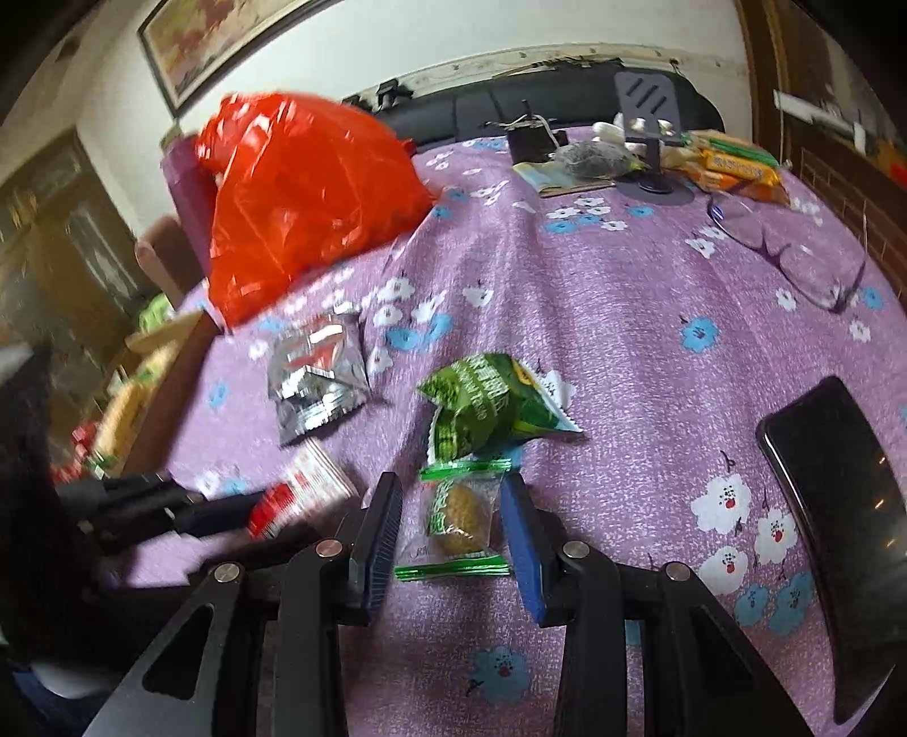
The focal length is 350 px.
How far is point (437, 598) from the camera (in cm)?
11.3
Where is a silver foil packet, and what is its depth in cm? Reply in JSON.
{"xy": [316, 369], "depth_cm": 17.7}
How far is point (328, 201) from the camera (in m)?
0.263
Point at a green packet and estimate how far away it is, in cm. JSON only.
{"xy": [492, 400], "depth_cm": 12.8}
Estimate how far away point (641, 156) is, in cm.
24.8
